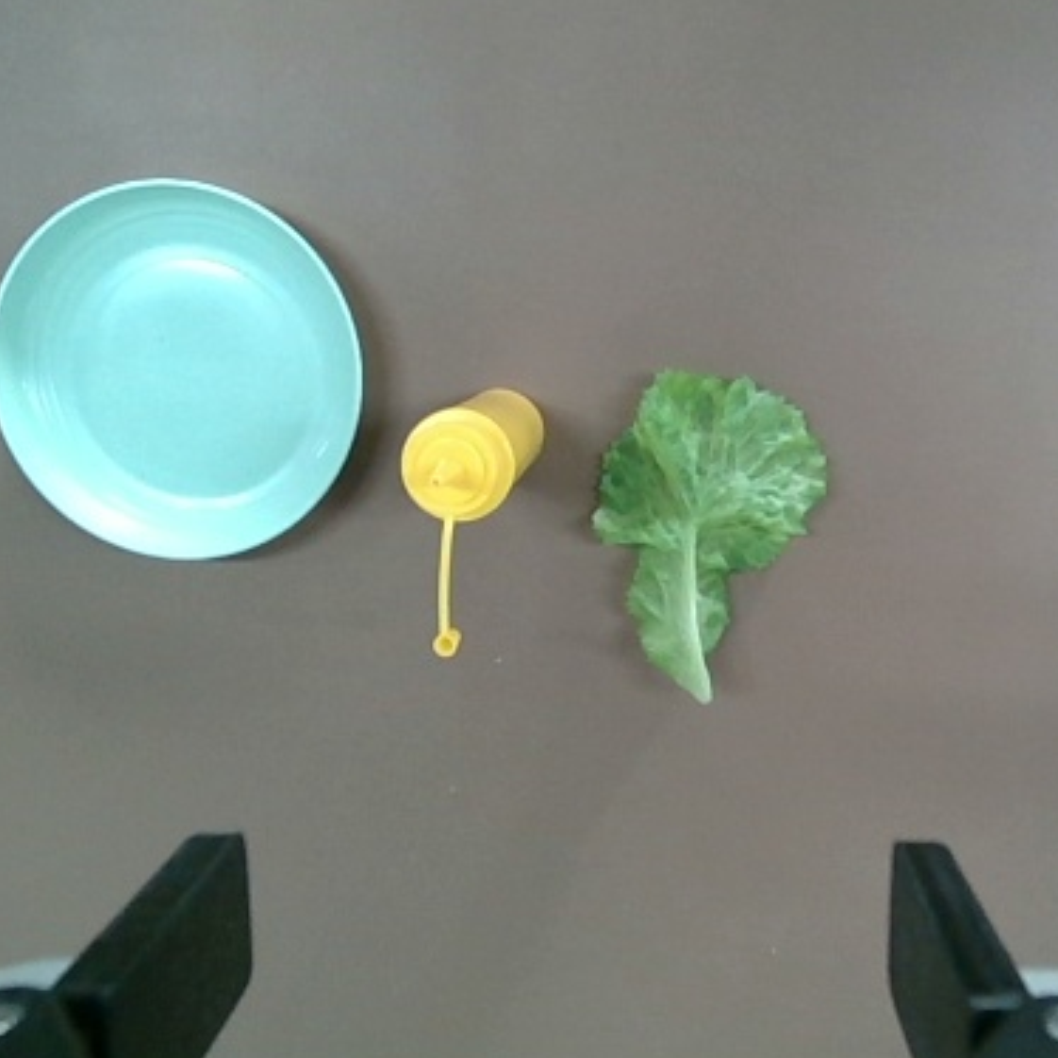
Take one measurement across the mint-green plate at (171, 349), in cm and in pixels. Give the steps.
Real size ≈ 19.9 cm
Opposite edges: (173, 182), (173, 555)
Size in pixels = 555 − 182 = 373 px
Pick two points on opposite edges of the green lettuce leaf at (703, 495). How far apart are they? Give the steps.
Real size ≈ 14.1 cm
Opposite edges: (634, 618), (762, 392)
Size in pixels = √((762 − 634)² + (618 − 392)²) = 260 px
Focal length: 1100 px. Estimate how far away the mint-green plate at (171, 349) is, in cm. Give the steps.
Distance from the camera = focal length × real size / size in pixels = 1100 × 19.9 / 373 = 58.7 cm
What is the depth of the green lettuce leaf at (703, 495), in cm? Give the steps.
Distance from the camera = focal length × real size / size in pixels = 1100 × 14.1 / 260 = 59.7 cm
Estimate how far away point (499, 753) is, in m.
0.629
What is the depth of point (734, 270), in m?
0.584
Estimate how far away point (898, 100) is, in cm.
56.8
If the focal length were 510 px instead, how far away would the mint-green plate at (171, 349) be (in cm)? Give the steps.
Distance from the camera = focal length × real size / size in pixels = 510 × 19.9 / 373 = 27.2 cm
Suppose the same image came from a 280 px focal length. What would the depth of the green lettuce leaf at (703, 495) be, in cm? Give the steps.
Distance from the camera = focal length × real size / size in pixels = 280 × 14.1 / 260 = 15.2 cm
